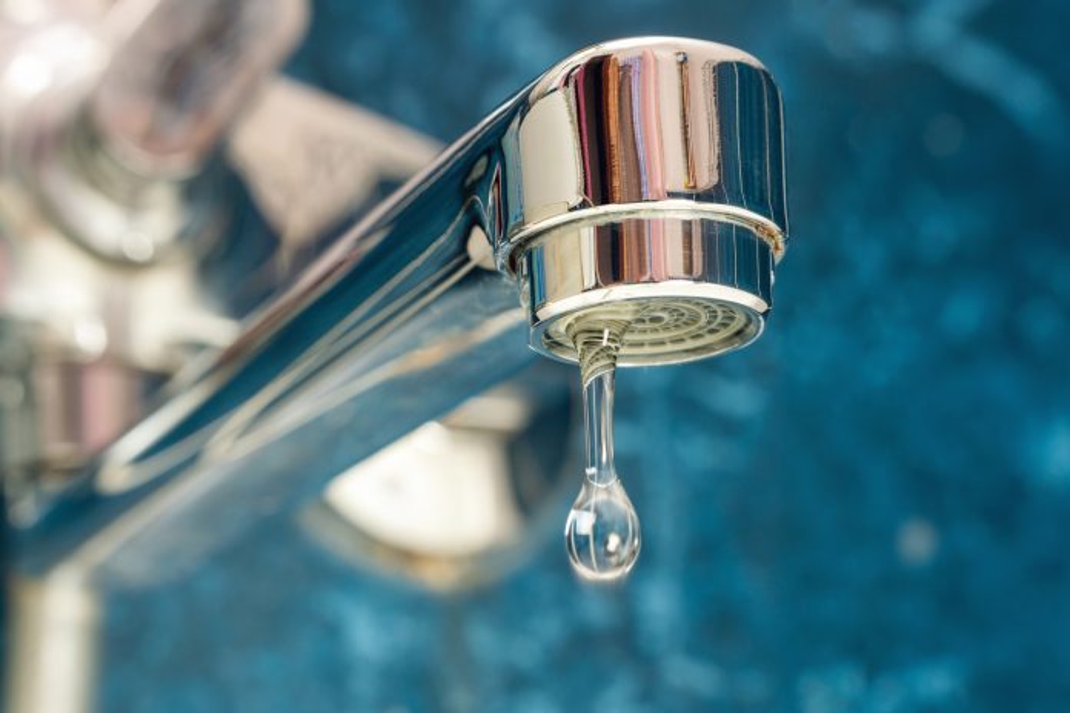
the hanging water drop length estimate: 27 millimetres
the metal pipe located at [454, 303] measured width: 22 millimetres
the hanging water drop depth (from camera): 233 millimetres
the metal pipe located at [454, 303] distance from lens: 240 millimetres
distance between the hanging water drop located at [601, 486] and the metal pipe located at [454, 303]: 26 millimetres
